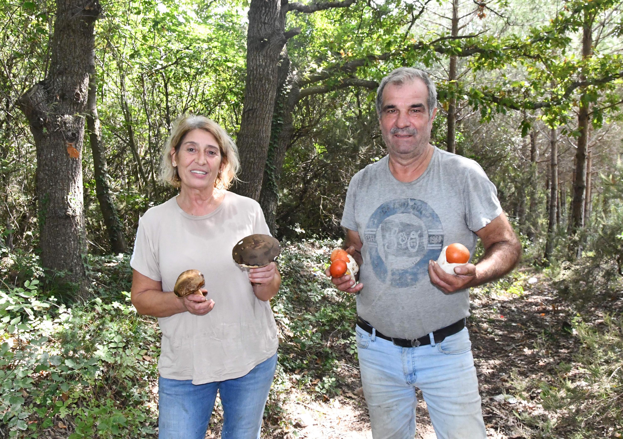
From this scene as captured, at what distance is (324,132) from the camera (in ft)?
40.4

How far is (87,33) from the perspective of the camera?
5395 mm

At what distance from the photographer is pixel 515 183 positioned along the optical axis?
20.2 m

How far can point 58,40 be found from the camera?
5.30 m

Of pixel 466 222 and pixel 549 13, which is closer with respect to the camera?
pixel 466 222

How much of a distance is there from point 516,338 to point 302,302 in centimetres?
361

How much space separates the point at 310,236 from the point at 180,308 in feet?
33.2

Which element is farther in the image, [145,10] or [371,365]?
[145,10]

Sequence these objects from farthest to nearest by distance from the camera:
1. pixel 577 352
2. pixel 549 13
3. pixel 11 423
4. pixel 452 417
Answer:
pixel 549 13
pixel 577 352
pixel 11 423
pixel 452 417

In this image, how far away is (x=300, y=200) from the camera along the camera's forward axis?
491 inches

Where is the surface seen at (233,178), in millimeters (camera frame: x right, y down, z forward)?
(-498, -266, 2807)

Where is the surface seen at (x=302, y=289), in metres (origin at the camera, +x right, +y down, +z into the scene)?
(-0.17, 1.25, 7.88)

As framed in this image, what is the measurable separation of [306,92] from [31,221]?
616 cm

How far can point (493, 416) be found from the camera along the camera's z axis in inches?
180

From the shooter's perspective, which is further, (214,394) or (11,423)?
(11,423)

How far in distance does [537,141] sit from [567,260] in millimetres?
21094

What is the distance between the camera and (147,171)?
11.9 metres

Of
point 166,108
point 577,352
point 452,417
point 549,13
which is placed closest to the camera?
point 452,417

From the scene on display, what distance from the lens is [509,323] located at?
809 centimetres

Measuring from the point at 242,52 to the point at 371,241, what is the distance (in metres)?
11.9

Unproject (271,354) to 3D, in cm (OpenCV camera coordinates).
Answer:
(-23, 78, 252)

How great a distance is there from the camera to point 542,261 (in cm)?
1331

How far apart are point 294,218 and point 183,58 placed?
4994 mm
